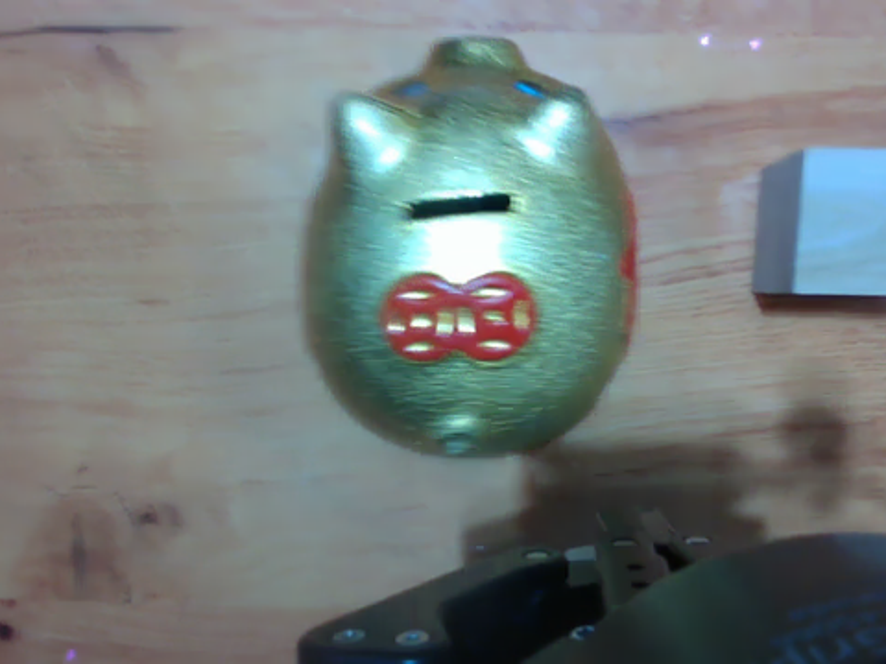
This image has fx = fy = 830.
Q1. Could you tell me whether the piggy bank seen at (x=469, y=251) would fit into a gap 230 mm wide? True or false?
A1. true

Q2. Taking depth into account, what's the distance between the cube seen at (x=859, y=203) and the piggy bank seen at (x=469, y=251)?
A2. 163 mm

